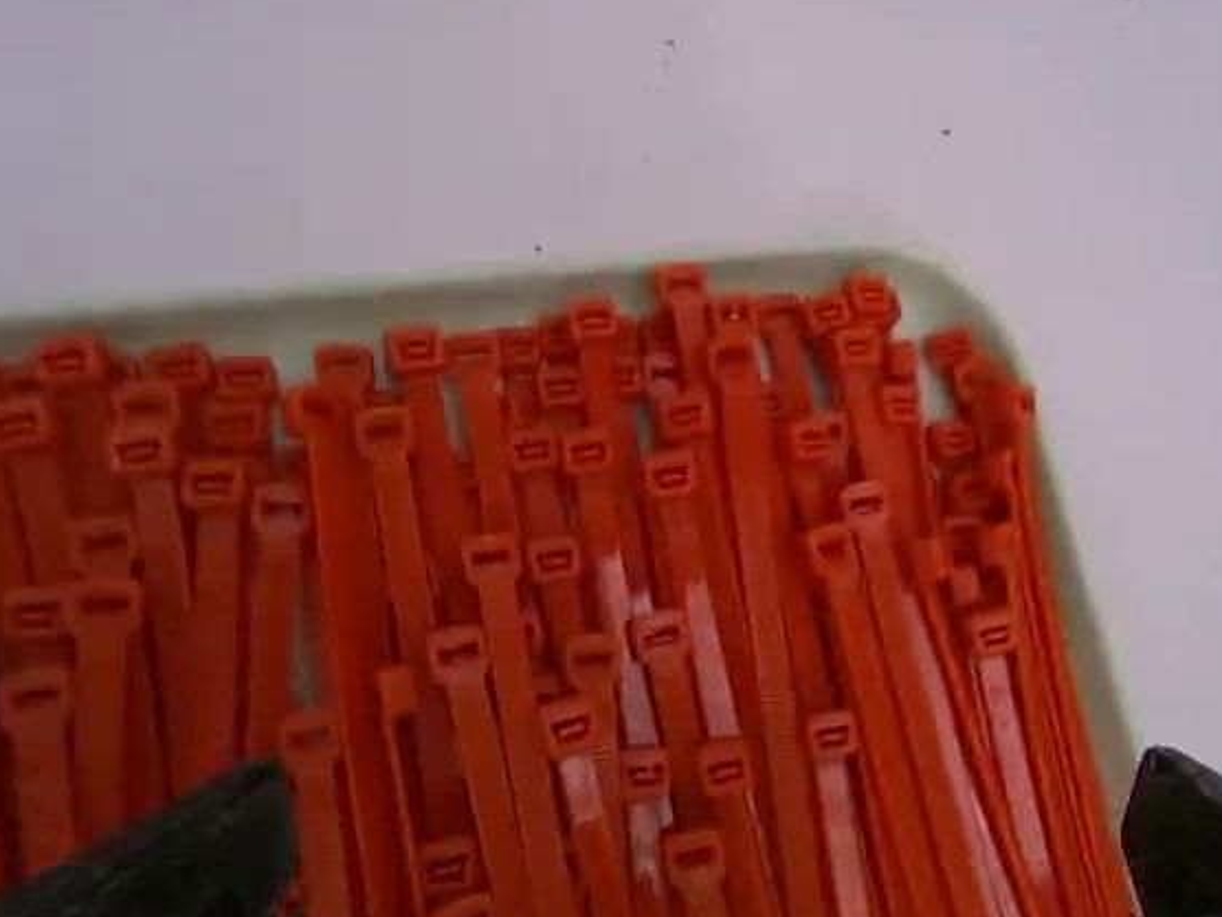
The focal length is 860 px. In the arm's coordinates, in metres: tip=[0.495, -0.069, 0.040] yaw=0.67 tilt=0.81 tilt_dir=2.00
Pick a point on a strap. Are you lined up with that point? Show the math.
Strap: at (306, 733)
Spot straight below the gripper: (640, 792)
Error right in the image ≈ -0.053 m
Error up in the image ≈ 0.009 m
Image right, in the arm's axes = (cos(yaw), sin(yaw)) = (cos(0.67), sin(0.67)) = (0.784, 0.621)
Image up, in the arm's axes = (-sin(yaw), cos(yaw)) = (-0.621, 0.784)
Move = error right × image right + error up × image up = -0.053 × (0.784, 0.621) + 0.009 × (-0.621, 0.784) = (-0.047, -0.026) m
New position = tip + move = (0.495, -0.069) + (-0.047, -0.026) = (0.448, -0.095) m
Length of the move = √((-0.047)² + (-0.026)²) = 0.054 m
Lined up (within 0.02 m)? 0.054 ≥ 0.02, so no
